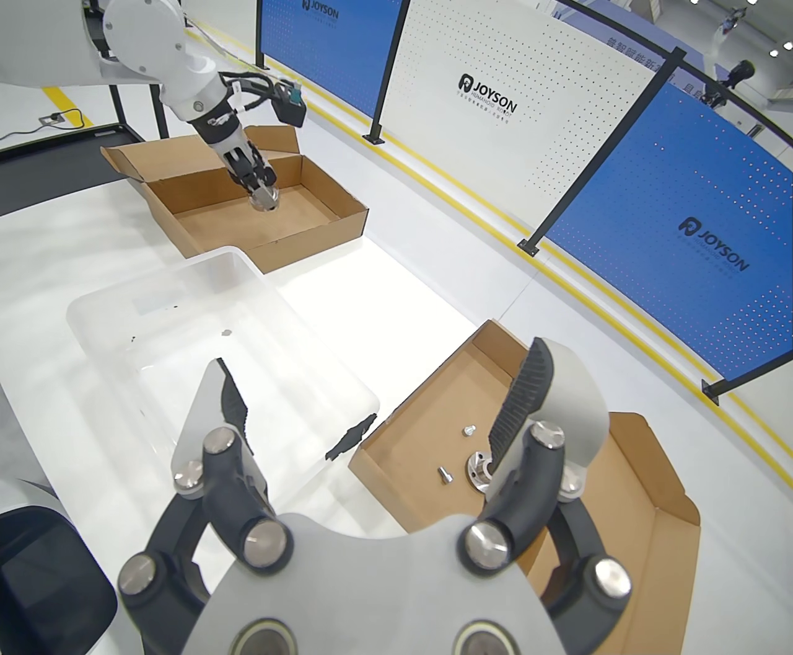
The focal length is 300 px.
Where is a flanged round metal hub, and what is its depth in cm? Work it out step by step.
Pixel: (479, 469)
Edges: (478, 451), (478, 490)
Apparent size = 490 − 451 = 39 px
Physical size ≈ 4.9 cm
Distance from the camera = focal length × physical size / apparent size = 300 × 4.9 / 39 = 37.7 cm
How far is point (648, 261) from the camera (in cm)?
151.8
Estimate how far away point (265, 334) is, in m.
0.441
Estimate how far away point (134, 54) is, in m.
0.280
